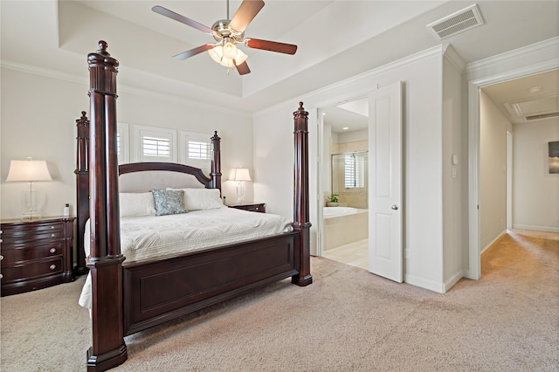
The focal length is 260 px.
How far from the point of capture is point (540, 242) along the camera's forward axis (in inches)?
201

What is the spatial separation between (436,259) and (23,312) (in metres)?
4.23

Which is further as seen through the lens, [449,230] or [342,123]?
[342,123]

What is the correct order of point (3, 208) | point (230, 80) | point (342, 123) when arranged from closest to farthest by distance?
point (3, 208), point (230, 80), point (342, 123)

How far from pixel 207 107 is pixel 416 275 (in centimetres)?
438

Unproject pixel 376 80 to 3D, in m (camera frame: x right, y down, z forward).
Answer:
(1.29, -1.41, 3.52)

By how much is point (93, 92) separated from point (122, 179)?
2541mm

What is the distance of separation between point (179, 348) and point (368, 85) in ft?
12.0

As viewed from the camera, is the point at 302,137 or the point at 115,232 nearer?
the point at 115,232

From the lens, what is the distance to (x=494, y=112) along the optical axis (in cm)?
497

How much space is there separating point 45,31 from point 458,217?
506 cm

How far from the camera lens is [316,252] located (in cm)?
440

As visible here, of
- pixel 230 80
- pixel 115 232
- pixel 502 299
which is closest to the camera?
pixel 115 232

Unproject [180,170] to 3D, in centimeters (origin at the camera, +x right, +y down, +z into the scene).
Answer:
(-173, -27, 459)

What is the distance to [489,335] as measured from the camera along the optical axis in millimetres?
2096

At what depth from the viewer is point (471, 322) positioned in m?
2.29

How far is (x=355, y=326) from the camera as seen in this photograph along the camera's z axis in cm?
225

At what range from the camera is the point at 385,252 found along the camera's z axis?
3354 mm

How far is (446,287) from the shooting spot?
2.96m

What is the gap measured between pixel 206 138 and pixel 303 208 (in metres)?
2.73

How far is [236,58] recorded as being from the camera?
2.51m

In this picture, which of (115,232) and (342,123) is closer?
(115,232)

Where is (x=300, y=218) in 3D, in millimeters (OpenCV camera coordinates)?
(259, 396, 3186)
